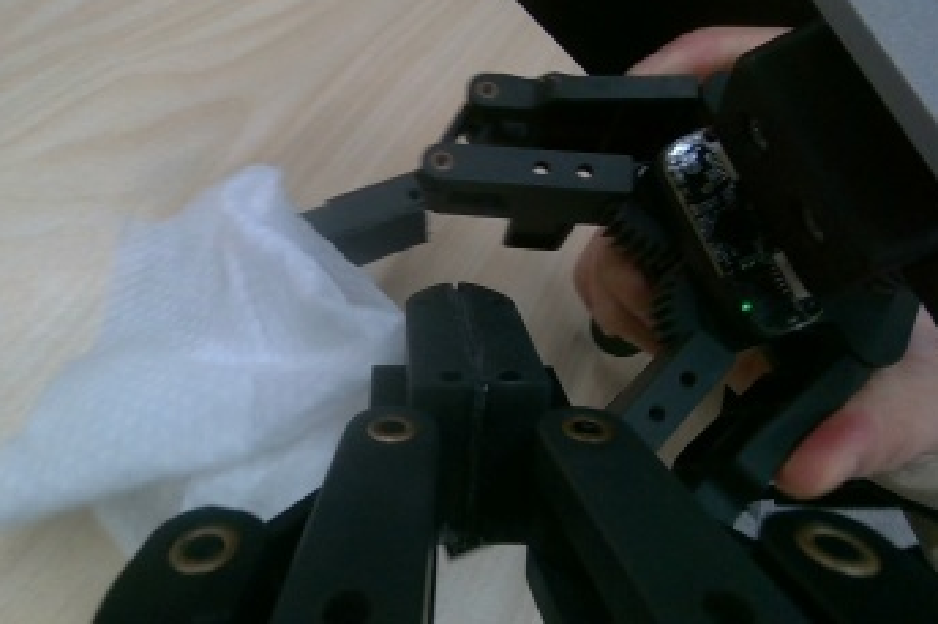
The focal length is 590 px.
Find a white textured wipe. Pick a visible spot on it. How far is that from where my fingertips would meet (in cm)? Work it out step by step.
Where the fingertips would meet: pixel (449, 336), depth ≈ 11.4 cm
White textured wipe: pixel (192, 418), depth ≈ 11.6 cm
Ahead = object depth - fingertip depth = 11.6 - 11.4 = 0.2 cm
Right of the fingertips ≈ -5.0 cm
Down from the fingertips ≈ 1.6 cm
Distance = √(ahead² + right² + down²) = √(0.2² + (-5.0)² + 1.6²) = 5.3 cm
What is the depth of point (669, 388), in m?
0.110
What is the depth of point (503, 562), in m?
0.186
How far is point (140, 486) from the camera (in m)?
0.118
